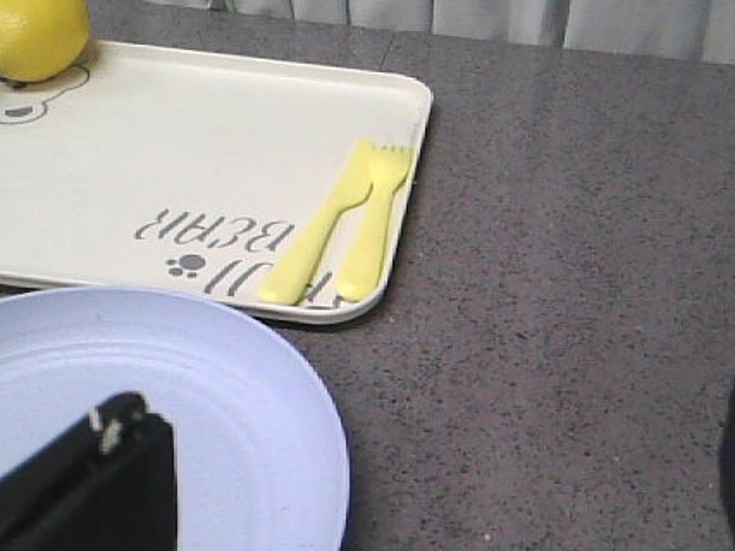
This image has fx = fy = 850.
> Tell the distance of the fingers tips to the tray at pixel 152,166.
About 450mm.
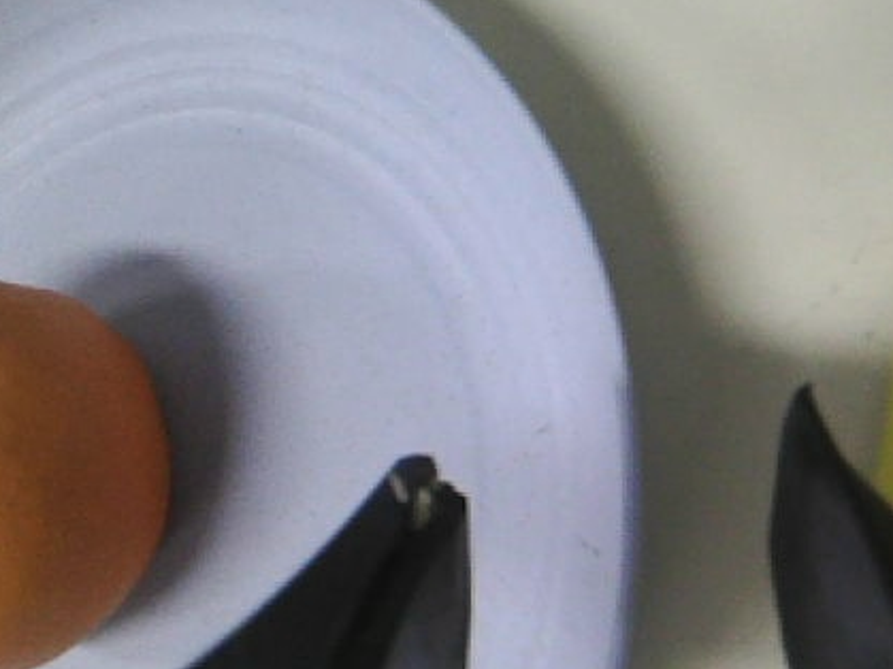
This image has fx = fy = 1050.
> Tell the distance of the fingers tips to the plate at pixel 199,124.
About 148mm.
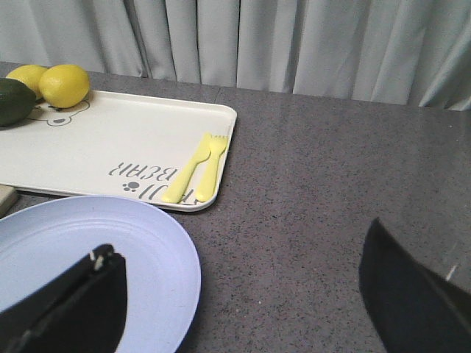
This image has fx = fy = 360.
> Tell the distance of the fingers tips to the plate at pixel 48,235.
About 319mm.
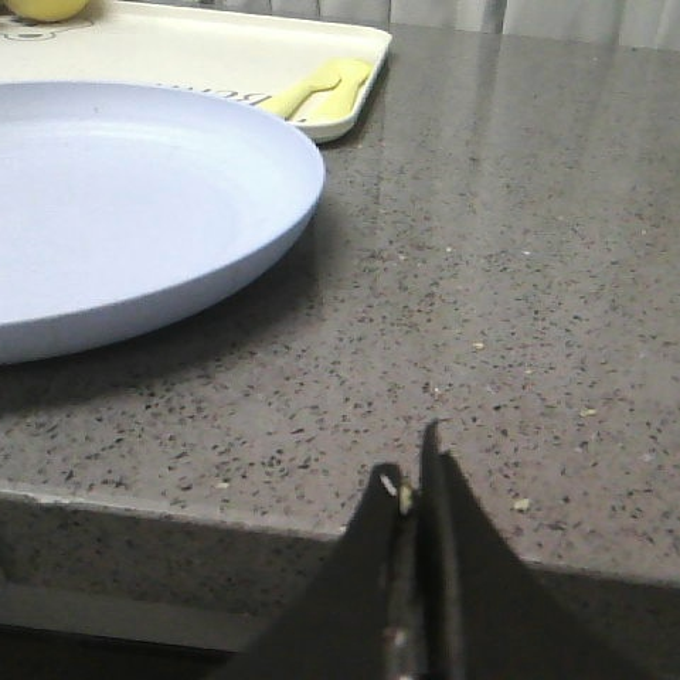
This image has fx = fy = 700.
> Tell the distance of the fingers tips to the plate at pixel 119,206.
About 244mm.
